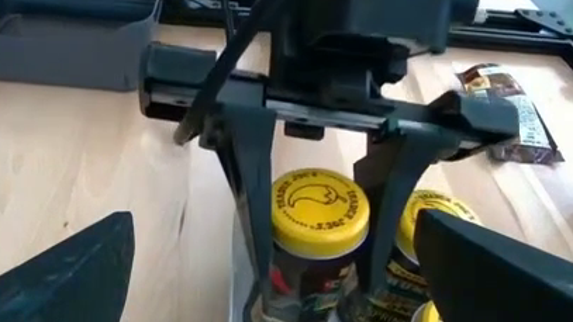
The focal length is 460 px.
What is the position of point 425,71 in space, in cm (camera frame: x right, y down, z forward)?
(16.2, -10.7, 57.1)

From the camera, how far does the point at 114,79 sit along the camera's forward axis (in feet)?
1.418

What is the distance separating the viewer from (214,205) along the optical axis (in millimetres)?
370

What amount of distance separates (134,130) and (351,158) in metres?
0.202

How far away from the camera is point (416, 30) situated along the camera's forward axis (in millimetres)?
171

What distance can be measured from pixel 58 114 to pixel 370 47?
1.064ft

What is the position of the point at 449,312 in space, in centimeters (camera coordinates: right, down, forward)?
(3.3, 3.1, 9.9)

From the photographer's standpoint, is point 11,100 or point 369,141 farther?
point 11,100

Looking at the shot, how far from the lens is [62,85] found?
43.2 centimetres

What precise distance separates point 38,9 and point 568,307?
0.572 m

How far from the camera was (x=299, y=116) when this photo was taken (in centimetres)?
21.9

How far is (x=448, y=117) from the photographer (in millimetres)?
232

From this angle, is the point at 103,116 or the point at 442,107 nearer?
the point at 442,107

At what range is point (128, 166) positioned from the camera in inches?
14.96

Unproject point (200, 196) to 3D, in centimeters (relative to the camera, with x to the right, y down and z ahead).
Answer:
(-7.1, 2.9, 37.4)

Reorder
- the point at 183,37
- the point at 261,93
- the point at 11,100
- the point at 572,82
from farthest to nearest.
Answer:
1. the point at 572,82
2. the point at 183,37
3. the point at 11,100
4. the point at 261,93

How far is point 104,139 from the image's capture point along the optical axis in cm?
39.6

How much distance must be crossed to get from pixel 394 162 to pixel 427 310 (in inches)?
2.67

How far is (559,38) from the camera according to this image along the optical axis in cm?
64.6

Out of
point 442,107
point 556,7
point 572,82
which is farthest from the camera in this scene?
point 556,7

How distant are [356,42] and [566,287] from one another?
13.2 centimetres

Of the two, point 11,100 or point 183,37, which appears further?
point 183,37

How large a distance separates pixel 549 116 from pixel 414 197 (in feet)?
1.204
